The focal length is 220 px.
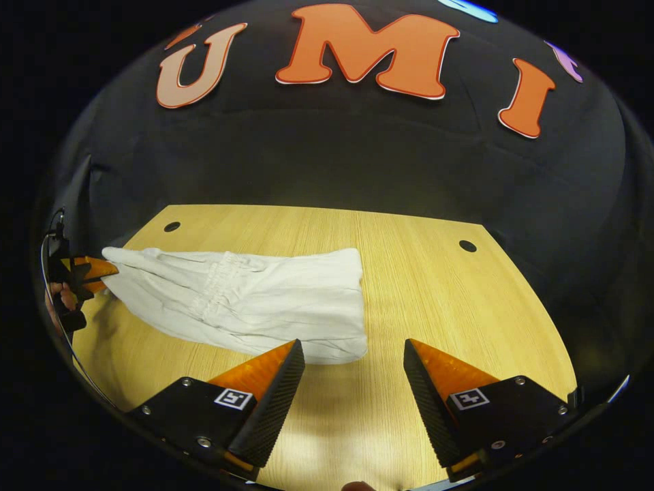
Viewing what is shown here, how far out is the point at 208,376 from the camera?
215 millimetres

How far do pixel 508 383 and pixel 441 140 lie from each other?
0.535 metres

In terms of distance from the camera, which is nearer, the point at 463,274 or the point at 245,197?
the point at 463,274

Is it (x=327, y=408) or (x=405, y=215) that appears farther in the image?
(x=405, y=215)

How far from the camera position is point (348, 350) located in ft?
0.888

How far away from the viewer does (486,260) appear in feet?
1.527

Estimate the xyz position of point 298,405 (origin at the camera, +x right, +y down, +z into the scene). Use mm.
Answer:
(-45, 230, 208)

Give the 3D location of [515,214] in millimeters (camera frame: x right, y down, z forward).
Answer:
(617, -125, 518)

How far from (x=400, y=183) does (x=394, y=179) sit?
0.070 ft

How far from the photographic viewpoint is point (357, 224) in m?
0.588

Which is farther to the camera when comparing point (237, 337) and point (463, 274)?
point (463, 274)

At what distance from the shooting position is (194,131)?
446 millimetres

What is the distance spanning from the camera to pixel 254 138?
1.544ft

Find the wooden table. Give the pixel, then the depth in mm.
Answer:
(460, 320), 322 mm

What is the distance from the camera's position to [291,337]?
0.279 metres

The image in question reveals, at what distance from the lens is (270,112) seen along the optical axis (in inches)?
16.16

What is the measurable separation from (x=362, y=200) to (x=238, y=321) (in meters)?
0.470

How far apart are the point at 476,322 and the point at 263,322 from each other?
14.76 inches
